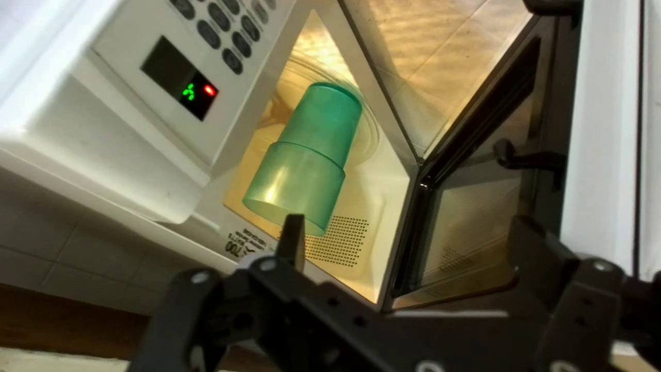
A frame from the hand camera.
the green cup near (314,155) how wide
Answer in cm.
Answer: 7.1 cm
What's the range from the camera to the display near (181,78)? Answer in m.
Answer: 0.173 m
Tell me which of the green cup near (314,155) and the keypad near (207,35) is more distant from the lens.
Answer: the green cup
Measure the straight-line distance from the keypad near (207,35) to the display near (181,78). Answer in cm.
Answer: 2.8 cm
